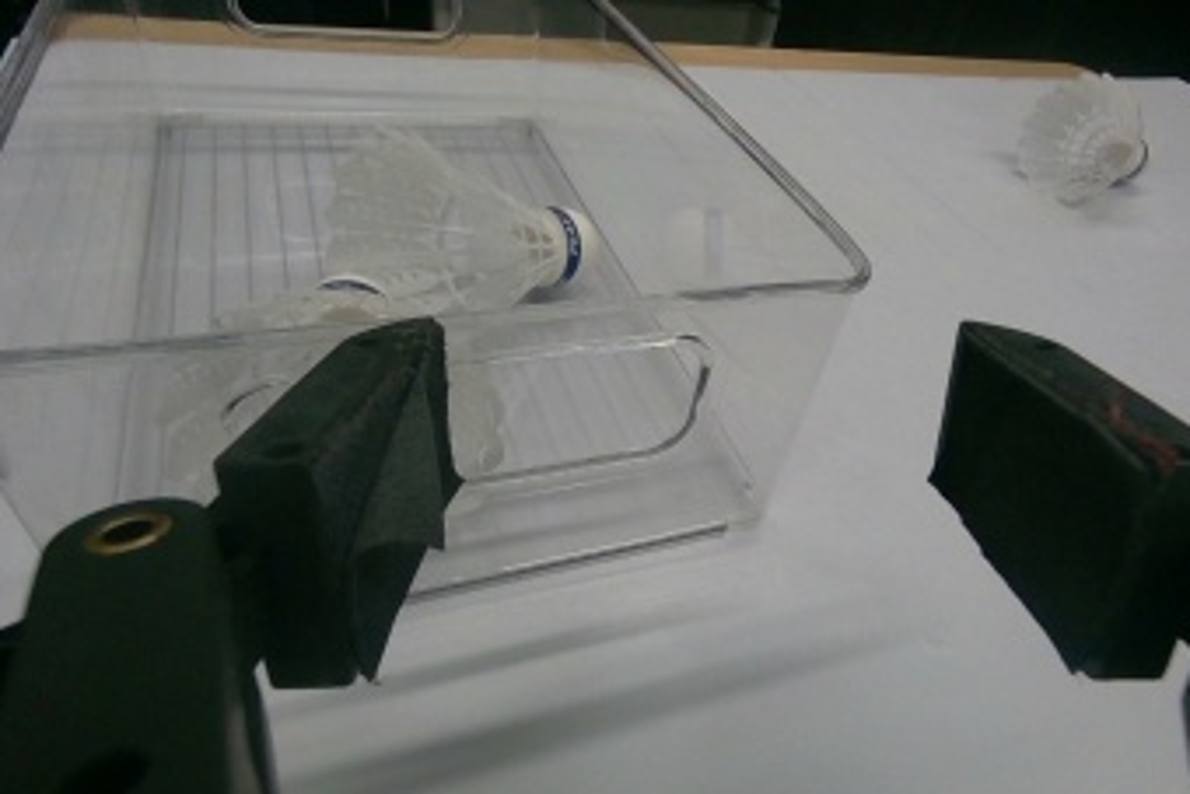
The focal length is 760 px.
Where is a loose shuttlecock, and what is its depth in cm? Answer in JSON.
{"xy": [1079, 138], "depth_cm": 41.9}
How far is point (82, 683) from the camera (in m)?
0.054
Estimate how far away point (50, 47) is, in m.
0.178
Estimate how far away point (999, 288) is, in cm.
32.6
